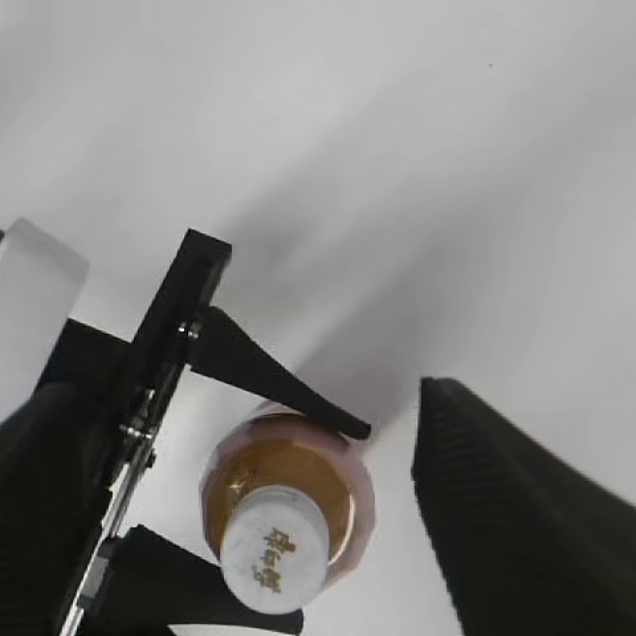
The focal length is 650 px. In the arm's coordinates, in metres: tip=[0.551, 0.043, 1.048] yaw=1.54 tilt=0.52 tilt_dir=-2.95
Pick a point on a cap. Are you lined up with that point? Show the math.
Cap: pixel (273, 546)
Spot straight below the gripper: (282, 388)
Error right in the image ≈ 0.000 m
Error up in the image ≈ -0.038 m
Image right, in the arm's axes = (cos(yaw), sin(yaw)) = (cos(1.54), sin(1.54)) = (0.031, 1.000)
Image up, in the arm's axes = (-sin(yaw), cos(yaw)) = (-1.000, 0.031)
Move = error right · image right + error up · image up = 0.000 · (0.031, 1.000) + (-0.038) · (-1.000, 0.031) = (0.038, -0.001) m
New position = tip + move = (0.551, 0.043) + (0.038, -0.001) = (0.589, 0.042) m
Length of the move = √(0.038² + (-0.001)²) = 0.038 m
Lined up (within 0.02 m)? 0.038 ≥ 0.02, so no
